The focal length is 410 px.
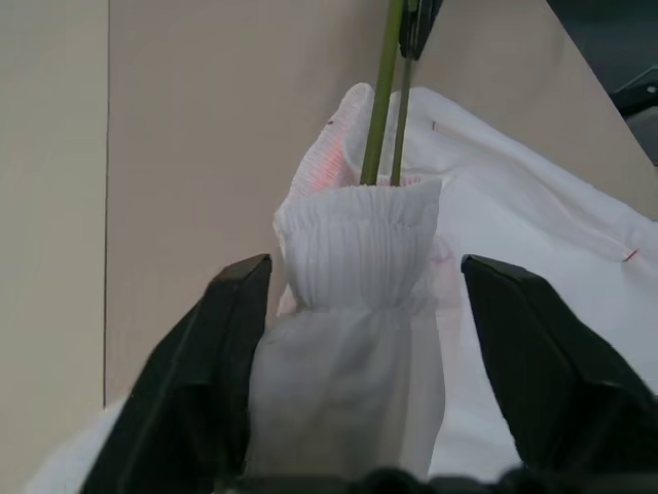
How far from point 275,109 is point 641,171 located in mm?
262

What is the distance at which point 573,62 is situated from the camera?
0.294 meters

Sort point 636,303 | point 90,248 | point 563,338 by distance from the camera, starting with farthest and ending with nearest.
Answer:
point 90,248 → point 636,303 → point 563,338

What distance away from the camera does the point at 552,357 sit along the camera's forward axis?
0.065 m

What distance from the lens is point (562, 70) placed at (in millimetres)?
294

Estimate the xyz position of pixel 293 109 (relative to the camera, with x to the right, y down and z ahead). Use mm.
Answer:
(-28, -111, 326)

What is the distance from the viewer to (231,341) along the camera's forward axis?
6.8cm

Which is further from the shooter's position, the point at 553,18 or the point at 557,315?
the point at 553,18

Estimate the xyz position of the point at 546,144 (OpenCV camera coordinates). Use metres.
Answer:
(0.150, -0.071, 0.277)

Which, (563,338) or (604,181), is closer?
(563,338)

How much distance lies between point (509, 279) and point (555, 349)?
20 mm

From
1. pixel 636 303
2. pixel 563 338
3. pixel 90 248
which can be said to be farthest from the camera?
pixel 90 248

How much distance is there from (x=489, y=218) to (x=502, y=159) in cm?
4.6

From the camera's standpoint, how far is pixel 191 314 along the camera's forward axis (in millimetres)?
70

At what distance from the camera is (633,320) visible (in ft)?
0.748

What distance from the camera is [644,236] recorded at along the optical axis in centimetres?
24.5

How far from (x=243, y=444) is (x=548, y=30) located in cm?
36.4

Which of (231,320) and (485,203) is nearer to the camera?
(231,320)

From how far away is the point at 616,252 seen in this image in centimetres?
24.2

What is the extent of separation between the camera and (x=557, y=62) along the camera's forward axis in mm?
298

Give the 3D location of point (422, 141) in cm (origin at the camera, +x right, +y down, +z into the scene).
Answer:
(6.7, -7.5, 28.9)

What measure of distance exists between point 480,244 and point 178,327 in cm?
22.7

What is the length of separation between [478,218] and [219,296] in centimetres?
22.6
